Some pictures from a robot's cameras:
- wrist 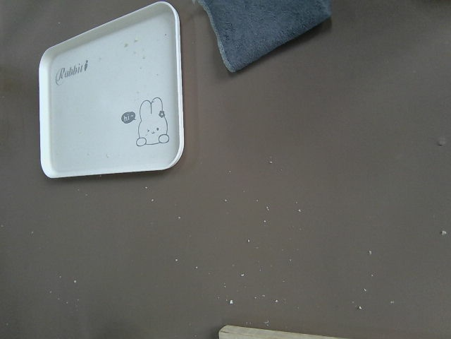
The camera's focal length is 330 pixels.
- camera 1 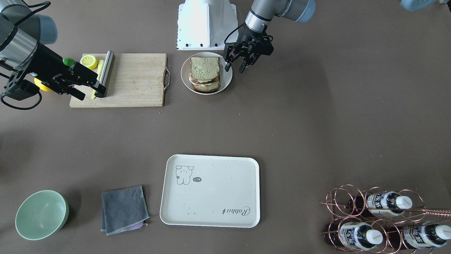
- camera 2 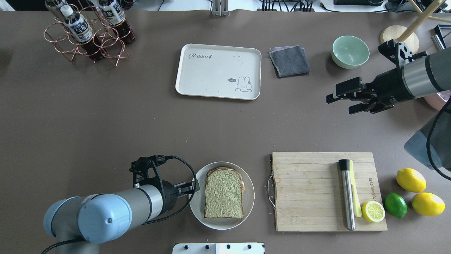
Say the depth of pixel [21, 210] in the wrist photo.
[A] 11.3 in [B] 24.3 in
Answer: B
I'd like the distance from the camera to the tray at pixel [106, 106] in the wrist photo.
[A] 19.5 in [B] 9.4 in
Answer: A
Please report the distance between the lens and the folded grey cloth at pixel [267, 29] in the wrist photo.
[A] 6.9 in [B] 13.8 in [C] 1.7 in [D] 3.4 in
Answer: B
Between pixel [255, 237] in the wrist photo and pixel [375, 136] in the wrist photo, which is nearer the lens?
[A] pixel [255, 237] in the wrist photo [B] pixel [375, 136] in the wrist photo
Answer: B
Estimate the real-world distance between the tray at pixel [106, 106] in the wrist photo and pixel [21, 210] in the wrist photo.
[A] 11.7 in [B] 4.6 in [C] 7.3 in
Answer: A
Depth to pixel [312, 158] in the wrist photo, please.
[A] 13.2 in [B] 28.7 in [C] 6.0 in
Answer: A
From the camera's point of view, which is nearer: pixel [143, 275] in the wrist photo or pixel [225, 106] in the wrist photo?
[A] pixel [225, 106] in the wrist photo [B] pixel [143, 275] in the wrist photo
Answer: A
